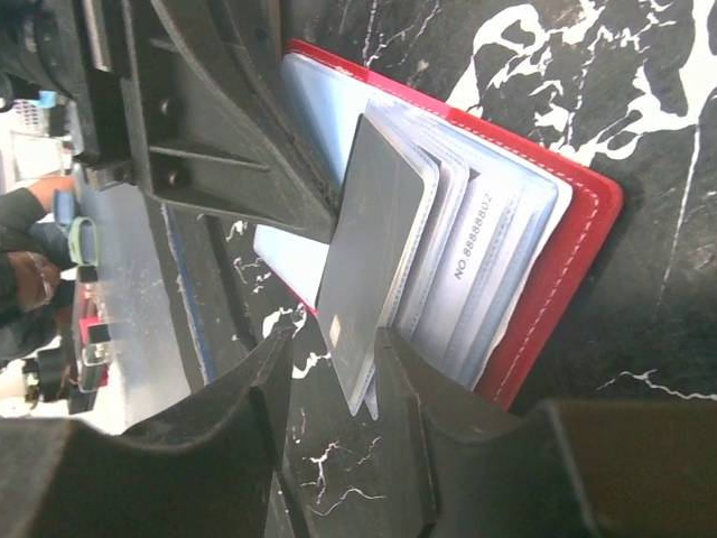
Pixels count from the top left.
Prompt: Of the spot at pixel [389, 343] and the spot at pixel [33, 31], which one is farther from the camera?
a. the spot at pixel [33, 31]
b. the spot at pixel [389, 343]
Response: a

Prompt: distance from camera to the spot at pixel [169, 67]?
a. 4 cm
b. 18 cm
c. 8 cm
Response: b

Prompt: Taking the spot at pixel [716, 261] as the reference, how far behind it is the spot at pixel [205, 147] in depth?
a. 9 cm
b. 6 cm
Response: a

Prompt: Would the spot at pixel [359, 494] be more than 41 cm from the camera in this shot?
a. No
b. Yes
Response: a

Prompt: Where along the depth axis is the spot at pixel [318, 148], counting from the camera?
a. 42 cm
b. 93 cm
c. 19 cm
d. 9 cm
Response: c

